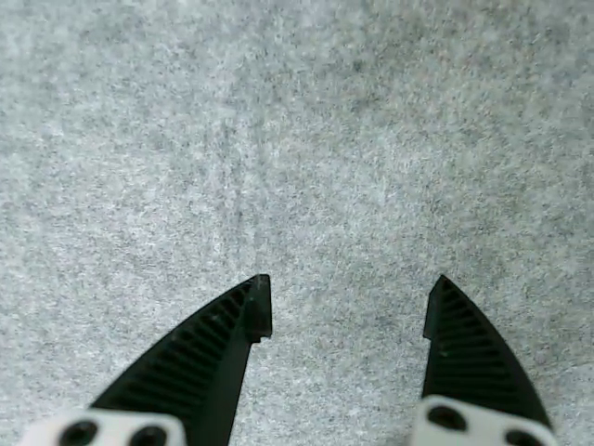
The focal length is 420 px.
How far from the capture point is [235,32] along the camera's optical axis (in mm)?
161

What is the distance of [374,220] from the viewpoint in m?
0.199

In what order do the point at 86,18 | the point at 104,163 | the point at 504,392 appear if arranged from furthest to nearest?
1. the point at 104,163
2. the point at 86,18
3. the point at 504,392

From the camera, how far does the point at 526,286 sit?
0.708 feet

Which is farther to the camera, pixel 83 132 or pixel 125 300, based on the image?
pixel 125 300

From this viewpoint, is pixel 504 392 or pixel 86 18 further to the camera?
pixel 86 18

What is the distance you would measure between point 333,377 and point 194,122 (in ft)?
0.527

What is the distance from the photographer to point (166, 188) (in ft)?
0.623

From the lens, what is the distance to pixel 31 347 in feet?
0.759

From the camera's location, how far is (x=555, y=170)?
0.188 metres

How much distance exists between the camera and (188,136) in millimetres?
179

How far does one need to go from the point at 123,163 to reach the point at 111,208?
0.077 feet

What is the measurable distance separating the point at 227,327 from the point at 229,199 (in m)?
0.093

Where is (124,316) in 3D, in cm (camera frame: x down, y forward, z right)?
(5.1, 22.2, -8.5)

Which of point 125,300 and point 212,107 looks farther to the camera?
point 125,300

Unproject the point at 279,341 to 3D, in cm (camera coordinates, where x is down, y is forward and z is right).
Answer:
(6.7, 23.0, -0.4)

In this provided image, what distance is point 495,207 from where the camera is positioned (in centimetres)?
19.6

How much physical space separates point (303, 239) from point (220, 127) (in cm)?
6.5

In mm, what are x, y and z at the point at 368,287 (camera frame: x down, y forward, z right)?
(35, 215, 41)

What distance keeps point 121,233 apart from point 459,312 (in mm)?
155

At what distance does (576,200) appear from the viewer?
19.5cm

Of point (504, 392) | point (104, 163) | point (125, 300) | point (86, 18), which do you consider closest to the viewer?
point (504, 392)

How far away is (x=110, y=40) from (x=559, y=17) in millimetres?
172
